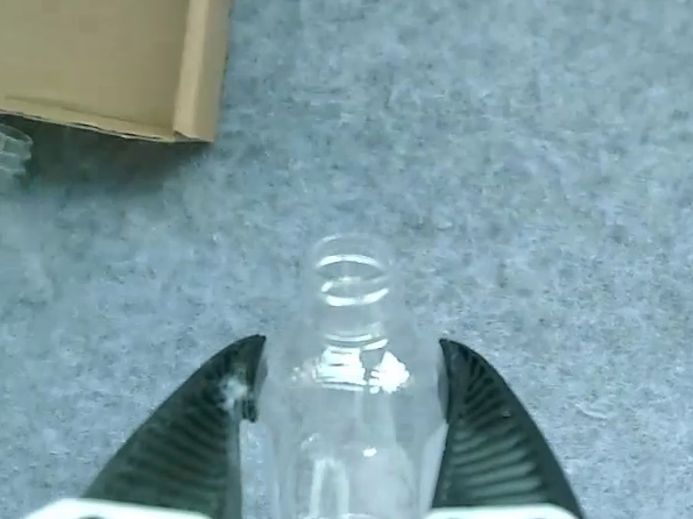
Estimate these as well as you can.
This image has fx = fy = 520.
(1) For this image, determine the depth of the surface at 473,338. In centimeters, please. Leave out the unit.
Solution: 21.9
(2) How far into the scene is the surface at 635,90, counting from the camera (centimeters)? Leave out the unit.
Solution: 20.2
(3) How much is the distance from the surface at 499,128 to the surface at 635,90 (centimeters)? Leave out the unit.
Solution: 5.4
(4) Is the surface at 114,492 set back farther from the camera than the surface at 499,128? Write 1 for yes and 0 for no.
Solution: 0
(5) The surface at 114,492 and the surface at 473,338: distance (centimeters)? Leave out the unit.
Solution: 16.6
